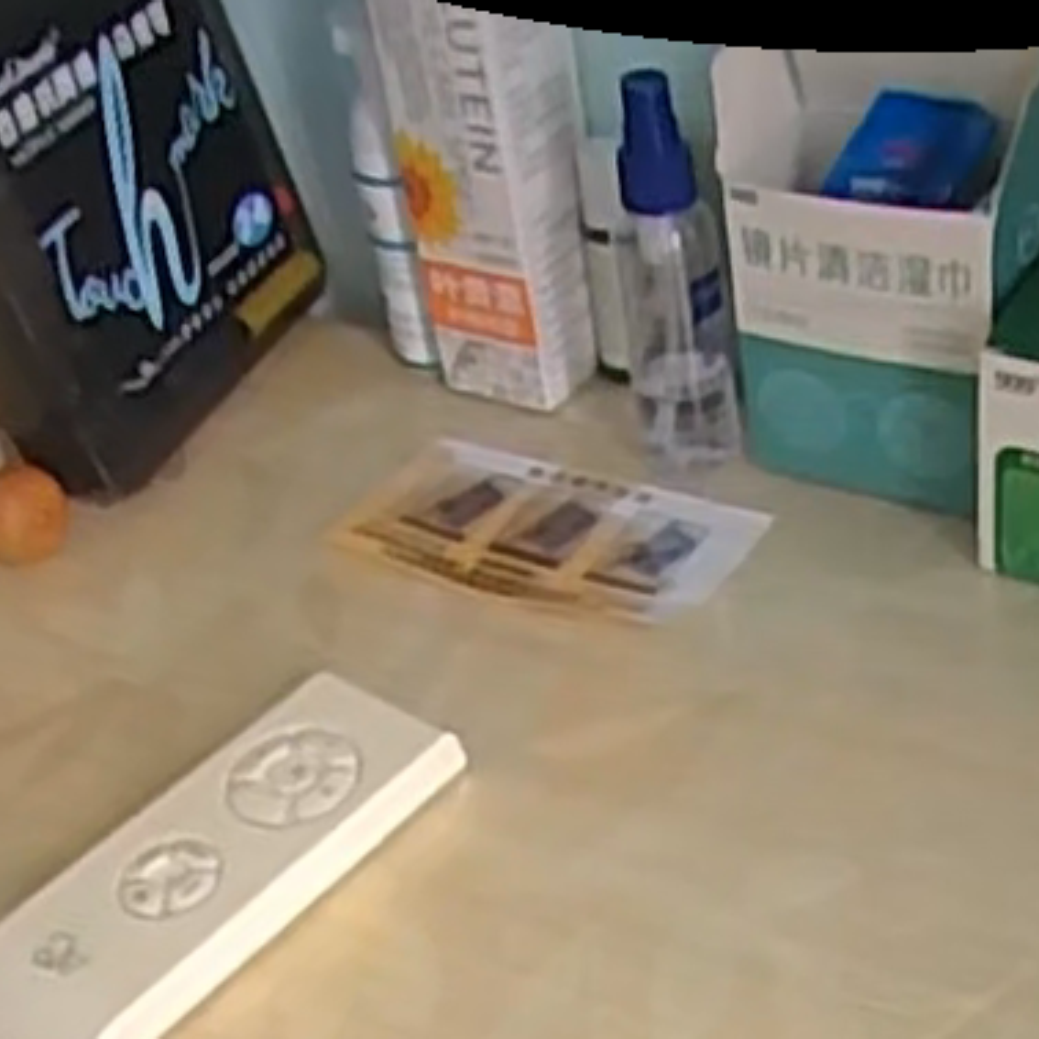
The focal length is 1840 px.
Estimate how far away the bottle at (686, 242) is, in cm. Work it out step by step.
Edges: (648, 68), (693, 466)
Physical size ≈ 12.2 cm
Size in pixels = sqrt((693 - 648)^2 + (466 - 68)^2) = 401 px
Depth = focal length * physical size / size in pixels = 1840 * 12.2 / 401 = 56.0 cm
